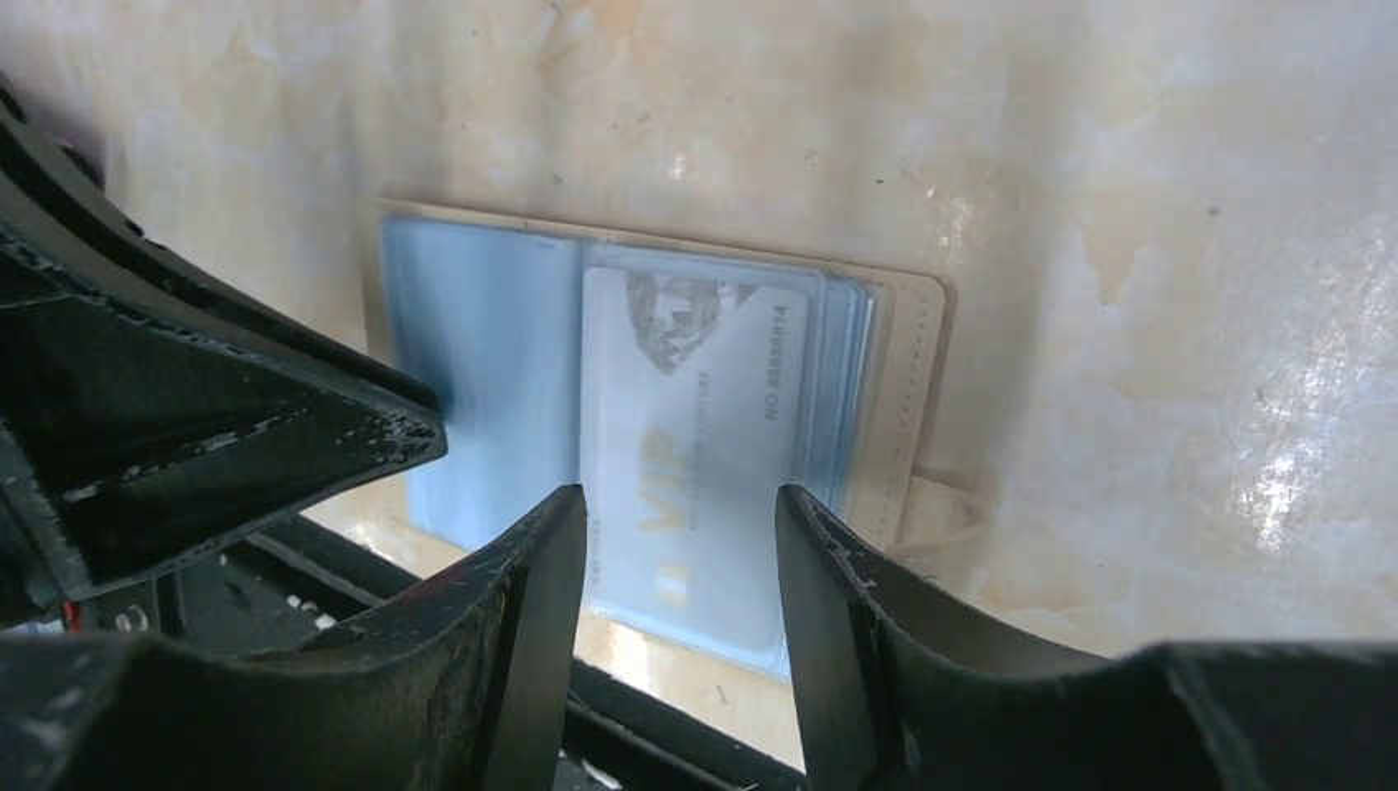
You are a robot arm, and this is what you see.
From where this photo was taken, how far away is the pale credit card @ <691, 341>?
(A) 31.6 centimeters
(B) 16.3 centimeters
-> B
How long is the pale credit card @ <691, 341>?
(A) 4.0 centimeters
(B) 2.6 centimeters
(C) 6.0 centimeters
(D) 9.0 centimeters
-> D
